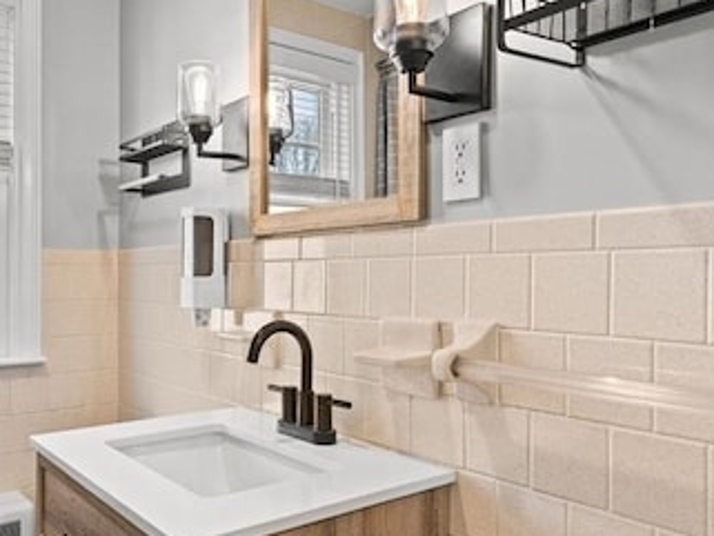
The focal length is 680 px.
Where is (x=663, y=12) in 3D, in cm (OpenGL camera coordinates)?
(39, 33, -94)

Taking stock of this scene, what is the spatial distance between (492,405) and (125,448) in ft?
2.50

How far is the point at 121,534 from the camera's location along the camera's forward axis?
106 cm

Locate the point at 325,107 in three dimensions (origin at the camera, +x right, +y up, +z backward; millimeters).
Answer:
(-75, 353, -1501)

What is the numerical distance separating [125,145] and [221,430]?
1195 millimetres

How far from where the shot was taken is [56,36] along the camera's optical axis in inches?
88.9

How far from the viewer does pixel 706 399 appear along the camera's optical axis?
2.81ft

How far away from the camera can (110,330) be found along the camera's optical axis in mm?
2365

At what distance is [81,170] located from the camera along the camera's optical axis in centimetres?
231

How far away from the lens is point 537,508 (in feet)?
3.58

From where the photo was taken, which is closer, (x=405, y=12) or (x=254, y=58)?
(x=405, y=12)

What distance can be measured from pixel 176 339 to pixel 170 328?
6 centimetres

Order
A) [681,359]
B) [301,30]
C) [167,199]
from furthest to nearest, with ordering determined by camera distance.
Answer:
[167,199] → [301,30] → [681,359]

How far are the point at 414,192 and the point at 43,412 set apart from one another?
1.62 metres

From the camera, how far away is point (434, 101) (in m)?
1.26

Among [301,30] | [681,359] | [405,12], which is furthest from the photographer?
[301,30]

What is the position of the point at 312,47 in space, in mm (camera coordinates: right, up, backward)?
(-107, 499, -1541)

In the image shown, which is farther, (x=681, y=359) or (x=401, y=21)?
(x=401, y=21)

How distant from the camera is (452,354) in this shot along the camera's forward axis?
113 cm

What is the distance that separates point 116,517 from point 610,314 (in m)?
0.83

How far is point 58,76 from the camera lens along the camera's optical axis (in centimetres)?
226

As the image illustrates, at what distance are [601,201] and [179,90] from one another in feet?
4.06
